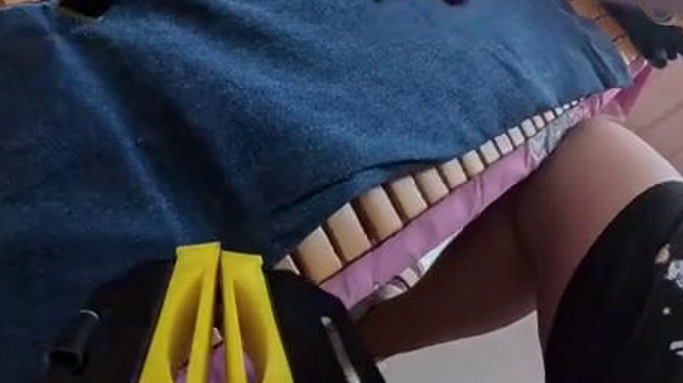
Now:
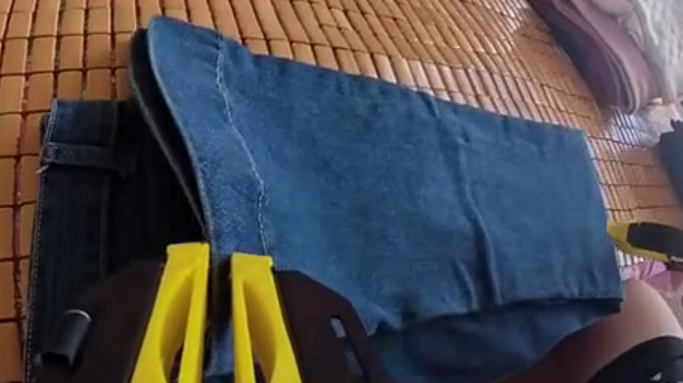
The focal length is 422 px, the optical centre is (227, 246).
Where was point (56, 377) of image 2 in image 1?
on the gripper
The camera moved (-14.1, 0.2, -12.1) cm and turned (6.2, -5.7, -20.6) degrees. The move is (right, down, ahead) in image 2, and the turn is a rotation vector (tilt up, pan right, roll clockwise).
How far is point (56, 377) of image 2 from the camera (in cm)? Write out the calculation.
Same point in image 1: it moves with the camera, so can't triangulate
Depth: about 7.8 cm
